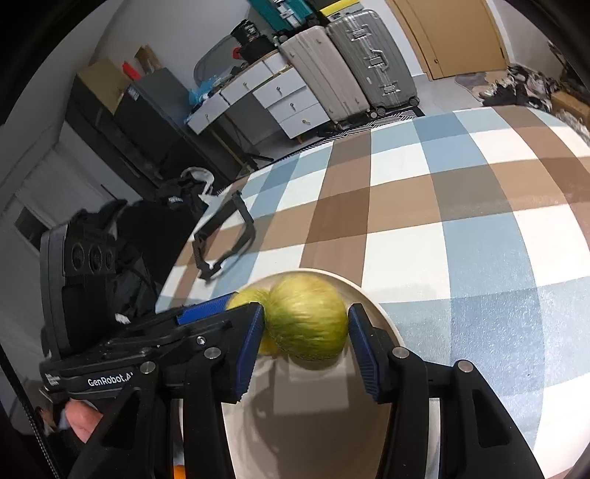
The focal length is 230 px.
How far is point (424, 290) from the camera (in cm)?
13.6
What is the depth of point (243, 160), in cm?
200.6
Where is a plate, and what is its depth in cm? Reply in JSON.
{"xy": [306, 419], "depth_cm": 12.2}
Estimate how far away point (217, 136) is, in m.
1.705
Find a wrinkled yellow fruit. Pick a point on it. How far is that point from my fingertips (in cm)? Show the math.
Where the fingertips would meet: at (307, 317), depth ≈ 12.9 cm
Wrinkled yellow fruit: at (306, 316), depth ≈ 12.2 cm
Ahead = object depth - fingertip depth = 12.2 - 12.9 = -0.7 cm
Right of the fingertips ≈ -0.1 cm
Down from the fingertips ≈ -0.3 cm
Distance = √(ahead² + right² + down²) = √((-0.7)² + (-0.1)² + (-0.3)²) = 0.8 cm
